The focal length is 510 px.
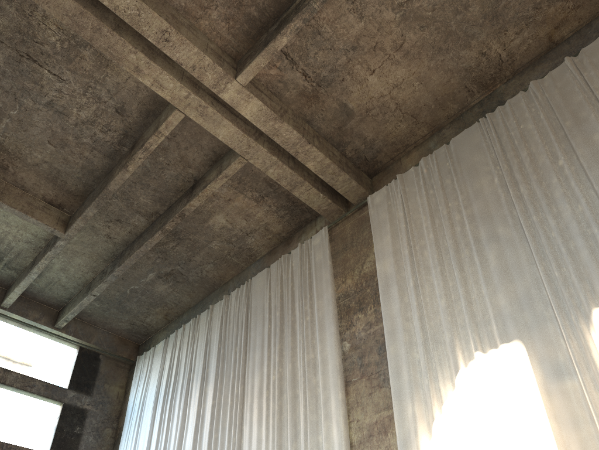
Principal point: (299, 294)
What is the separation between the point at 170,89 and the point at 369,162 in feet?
13.5

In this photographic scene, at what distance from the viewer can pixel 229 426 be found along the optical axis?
408 inches

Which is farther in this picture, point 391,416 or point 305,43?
point 305,43

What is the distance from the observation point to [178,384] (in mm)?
12691

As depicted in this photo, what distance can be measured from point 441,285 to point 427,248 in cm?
91

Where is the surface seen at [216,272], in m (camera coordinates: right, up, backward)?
(-2.13, 0.56, -13.20)

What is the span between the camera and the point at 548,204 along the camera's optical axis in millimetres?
7145

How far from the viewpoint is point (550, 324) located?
641 centimetres

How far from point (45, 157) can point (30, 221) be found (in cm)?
148

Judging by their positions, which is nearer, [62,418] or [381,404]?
[381,404]

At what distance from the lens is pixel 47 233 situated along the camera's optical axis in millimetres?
12001

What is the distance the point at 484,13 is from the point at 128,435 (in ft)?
40.0

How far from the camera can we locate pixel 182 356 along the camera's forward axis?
1316 cm

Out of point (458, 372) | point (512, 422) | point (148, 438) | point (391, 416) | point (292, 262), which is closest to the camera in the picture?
point (512, 422)

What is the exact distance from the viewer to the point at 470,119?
30.7 feet

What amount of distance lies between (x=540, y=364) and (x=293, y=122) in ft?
19.3

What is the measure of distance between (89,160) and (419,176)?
6.51m

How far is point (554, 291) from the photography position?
654cm

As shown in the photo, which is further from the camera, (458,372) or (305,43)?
(305,43)

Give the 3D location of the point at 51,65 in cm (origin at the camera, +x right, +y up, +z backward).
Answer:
(-423, 390, -878)

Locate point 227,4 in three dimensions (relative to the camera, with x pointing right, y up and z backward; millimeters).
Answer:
(-1117, 4517, -8013)

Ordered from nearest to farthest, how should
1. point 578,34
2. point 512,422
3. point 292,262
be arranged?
point 512,422 < point 578,34 < point 292,262

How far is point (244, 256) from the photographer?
12712mm
